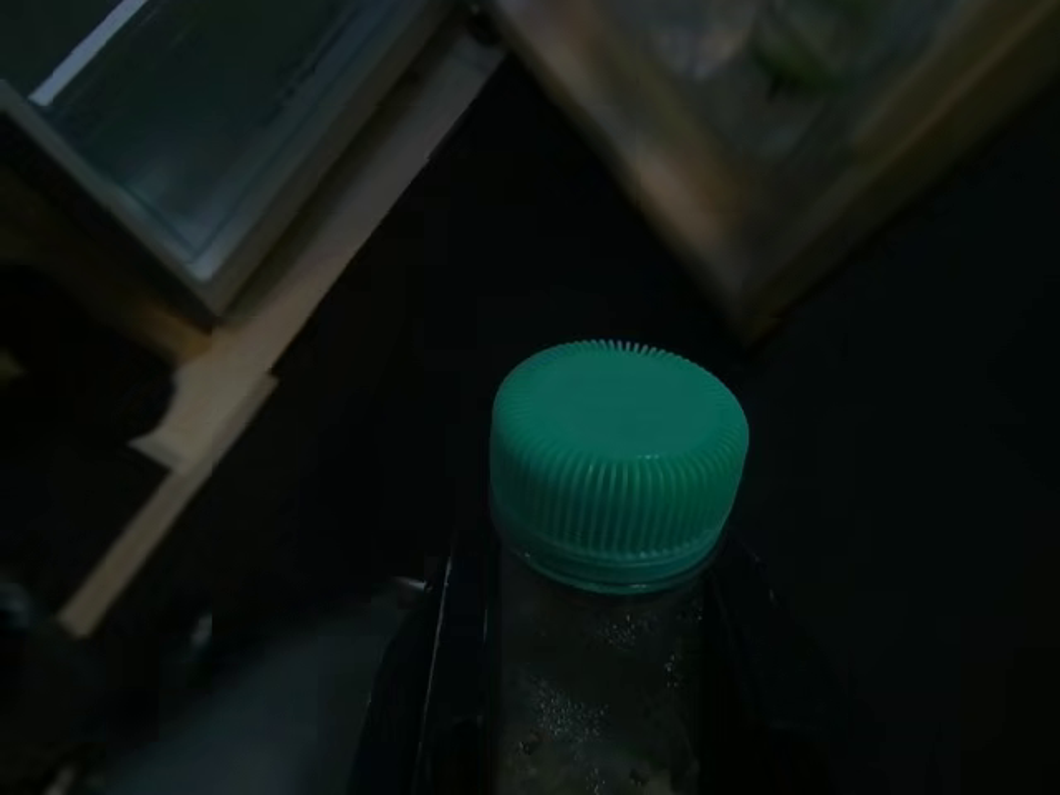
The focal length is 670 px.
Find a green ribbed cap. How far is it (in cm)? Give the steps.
Pixel: (616, 439)
Endpoints: (491, 443), (735, 491)
Apparent size = √((735 − 491)² + (491 − 443)²) = 249 px
Real size ≈ 2.7 cm
Depth = focal length × real size ÷ apparent size = 670 × 2.7 ÷ 249 = 7.3 cm
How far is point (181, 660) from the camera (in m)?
0.592
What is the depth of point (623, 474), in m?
0.065
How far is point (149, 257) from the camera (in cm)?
57.4
